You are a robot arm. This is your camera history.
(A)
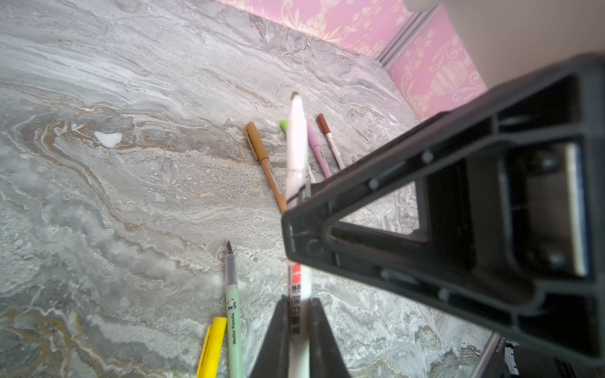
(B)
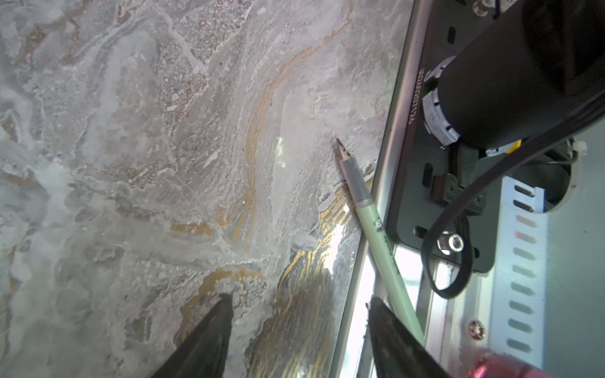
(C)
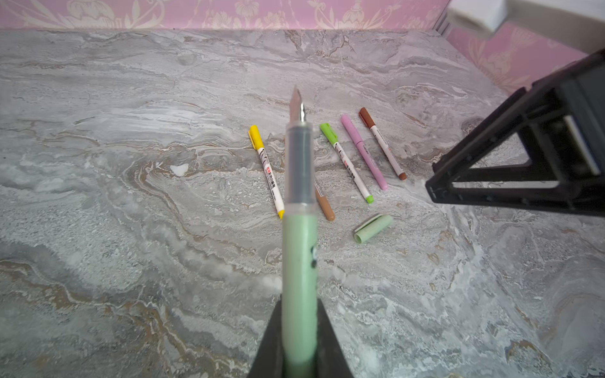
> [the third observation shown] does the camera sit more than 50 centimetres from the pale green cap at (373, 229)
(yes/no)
No
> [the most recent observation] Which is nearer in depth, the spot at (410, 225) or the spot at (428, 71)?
The spot at (410, 225)
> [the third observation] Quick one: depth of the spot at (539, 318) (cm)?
Approx. 26.5 centimetres
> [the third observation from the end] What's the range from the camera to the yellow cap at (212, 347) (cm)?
Approx. 17.6 centimetres
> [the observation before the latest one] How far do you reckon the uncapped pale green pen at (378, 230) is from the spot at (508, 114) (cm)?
Approx. 8.6 centimetres
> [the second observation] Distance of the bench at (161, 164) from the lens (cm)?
Approx. 12.5 centimetres
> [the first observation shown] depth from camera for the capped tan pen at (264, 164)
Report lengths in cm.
Approx. 28.6 centimetres
